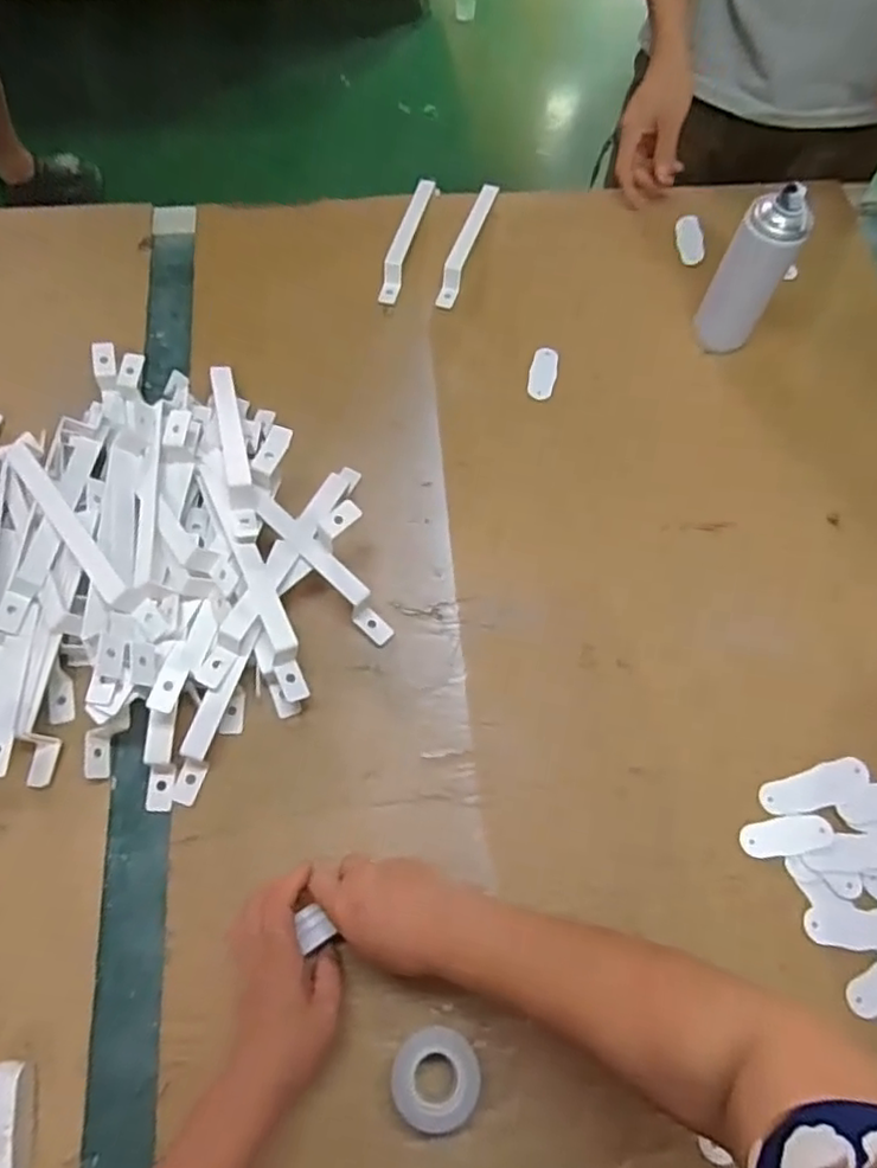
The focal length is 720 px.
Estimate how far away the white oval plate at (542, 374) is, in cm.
81.0
